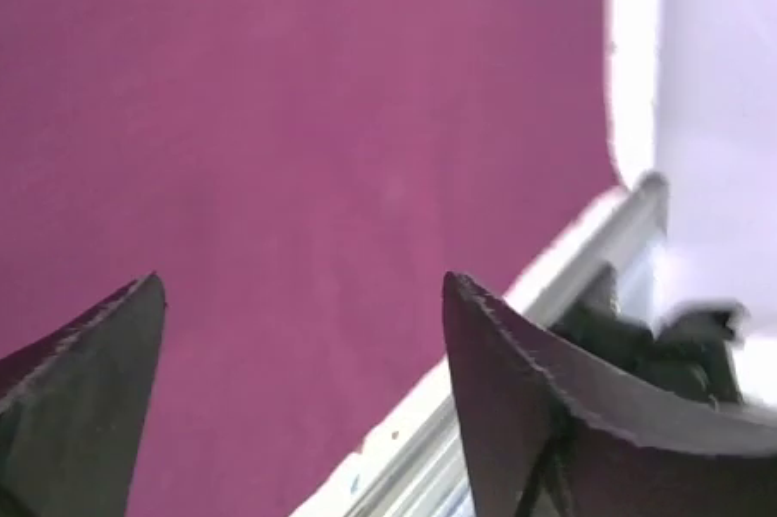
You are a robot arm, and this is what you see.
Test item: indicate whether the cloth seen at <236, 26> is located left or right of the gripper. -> left
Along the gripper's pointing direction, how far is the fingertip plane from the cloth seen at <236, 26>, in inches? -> 6.0
